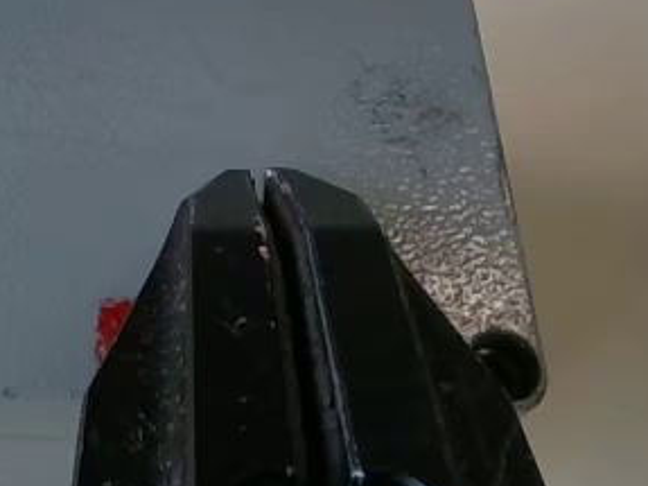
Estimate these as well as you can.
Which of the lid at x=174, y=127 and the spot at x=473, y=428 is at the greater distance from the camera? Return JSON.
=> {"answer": "lid at x=174, y=127"}
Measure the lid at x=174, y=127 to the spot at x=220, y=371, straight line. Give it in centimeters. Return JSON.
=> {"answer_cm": 4.9}
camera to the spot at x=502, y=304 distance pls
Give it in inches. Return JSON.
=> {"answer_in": 4.1}
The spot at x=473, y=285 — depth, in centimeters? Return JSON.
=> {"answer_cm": 10.4}
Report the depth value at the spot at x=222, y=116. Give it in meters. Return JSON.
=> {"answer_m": 0.110}
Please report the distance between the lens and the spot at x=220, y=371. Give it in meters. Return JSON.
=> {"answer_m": 0.066}
